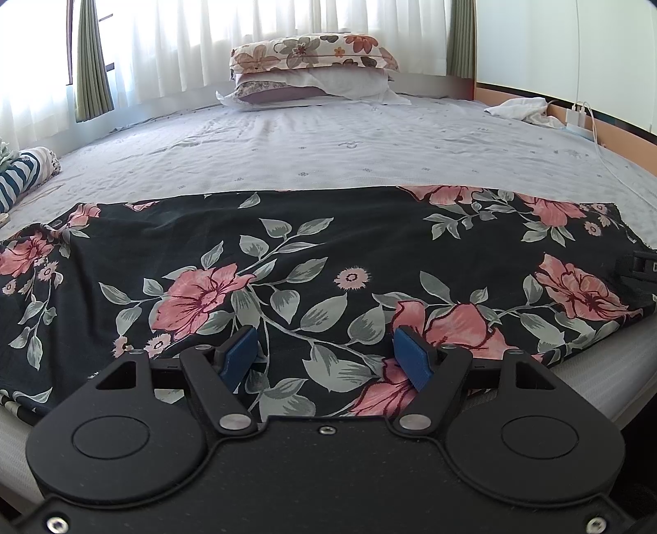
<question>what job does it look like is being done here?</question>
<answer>it looks like laundry is being handled on a bed, probably to fold it.</answer>
<question>So which is further, the point at <93, 84> or the black floral pants near <311, 254>?</question>
<answer>the point at <93, 84></answer>
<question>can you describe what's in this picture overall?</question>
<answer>a black garment or cloth with pink flowers and pale leaves is laid out across a bed with a light patterned sheet. pillows are stacked at the far end in front of sheer white curtains, with a white cable and some white cloth over on the right. a black gripper with blue pads sticks in from the bottom.</answer>
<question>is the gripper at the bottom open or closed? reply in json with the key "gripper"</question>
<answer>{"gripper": "open"}</answer>
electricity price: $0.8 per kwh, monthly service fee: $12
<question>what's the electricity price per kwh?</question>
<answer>$0.8 per kwh</answer>
